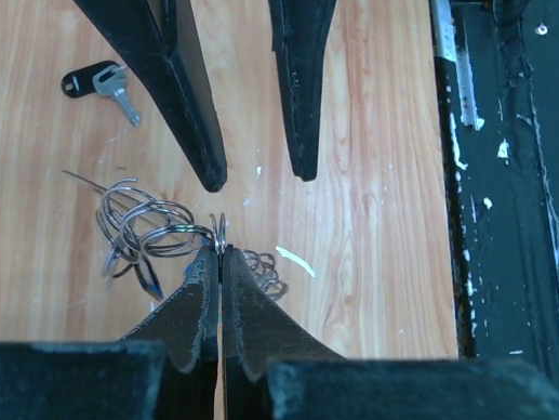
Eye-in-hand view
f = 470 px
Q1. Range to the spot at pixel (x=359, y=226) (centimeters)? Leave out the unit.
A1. 34.9

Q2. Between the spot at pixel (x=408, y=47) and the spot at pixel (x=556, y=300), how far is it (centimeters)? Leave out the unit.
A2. 21.6

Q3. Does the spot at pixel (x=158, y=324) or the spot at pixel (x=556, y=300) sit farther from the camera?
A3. spot at pixel (x=556, y=300)

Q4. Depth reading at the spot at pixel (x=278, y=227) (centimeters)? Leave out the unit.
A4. 34.3

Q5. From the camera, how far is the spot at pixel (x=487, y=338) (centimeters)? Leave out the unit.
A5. 33.9

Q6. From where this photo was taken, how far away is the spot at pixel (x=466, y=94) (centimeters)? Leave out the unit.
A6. 38.1

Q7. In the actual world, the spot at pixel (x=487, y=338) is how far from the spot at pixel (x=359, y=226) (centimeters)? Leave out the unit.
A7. 11.4

